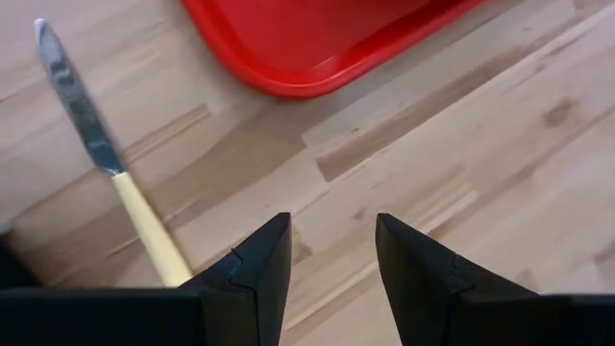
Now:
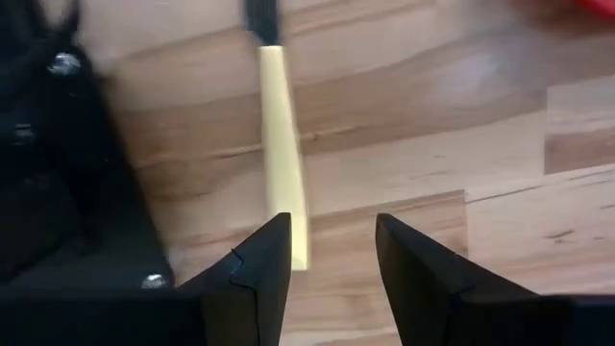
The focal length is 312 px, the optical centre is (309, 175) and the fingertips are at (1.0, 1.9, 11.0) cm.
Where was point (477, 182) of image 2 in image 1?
[291, 202]
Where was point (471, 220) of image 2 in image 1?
[301, 227]
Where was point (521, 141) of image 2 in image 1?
[303, 169]
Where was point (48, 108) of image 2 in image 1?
out of view
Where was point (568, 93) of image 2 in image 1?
[313, 134]
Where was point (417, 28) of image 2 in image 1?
[208, 130]
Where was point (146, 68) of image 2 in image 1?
[34, 217]
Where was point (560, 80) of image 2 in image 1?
[304, 129]
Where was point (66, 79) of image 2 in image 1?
out of view
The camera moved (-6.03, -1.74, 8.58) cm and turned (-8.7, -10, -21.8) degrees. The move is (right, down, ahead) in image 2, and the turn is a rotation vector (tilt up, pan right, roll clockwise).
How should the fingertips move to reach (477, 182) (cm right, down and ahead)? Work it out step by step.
Match in image 1: (291, 202)
Lens distortion: small
Without the rotation = (291, 202) rotated by (8.7, 10, 21.8) degrees = (345, 157)
Parallax in x = 345 − 477 = -132 px
Pixels from centre = 345 − 309 = 36 px
Depth = (focal length × move right − pixels from centre × move ahead) ÷ parallax = (312 × (-6.03) − 36 × 8.58) ÷ (-132) = (-1881.36 − 308.88) ÷ (-132) = -2190.24 ÷ (-132) = 16.6 cm
Right of the camera = (x − centre x) × depth ÷ focal length = (477 − 309) × 16.6 ÷ 312 = 8.9 cm
Down from the camera = (y − centre y) × depth ÷ focal length = (182 − 175) × 16.6 ÷ 312 = 0.4 cm
Offset = (right, down, depth) − fingertips = (8.9, 0.4, 16.6) − (1.0, 1.9, 11.0) = (7.9, -1.5, 5.6) cm
Is that point where the fingertips would close? no
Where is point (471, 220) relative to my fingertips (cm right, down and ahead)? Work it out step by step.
Match in image 1: (301, 227)
Lens distortion: small
Without the rotation = (301, 227) rotated by (8.7, 10, 21.8) degrees = (345, 184)
Parallax in x = 345 − 471 = -126 px
Pixels from centre = 345 − 309 = 36 px
Depth = (focal length × move right − pixels from centre × move ahead) ÷ parallax = (312 × (-6.03) − 36 × 8.58) ÷ (-126) = (-1881.36 − 308.88) ÷ (-126) = -2190.24 ÷ (-126) = 17.4 cm
Right of the camera = (x − centre x) × depth ÷ focal length = (471 − 309) × 17.4 ÷ 312 = 9.0 cm
Down from the camera = (y − centre y) × depth ÷ focal length = (220 − 175) × 17.4 ÷ 312 = 2.5 cm
Offset = (right, down, depth) − fingertips = (9.0, 2.5, 17.4) − (1.0, 1.9, 11.0) = (8.0, 0.6, 6.4) cm
Is that point where the fingertips would close? no
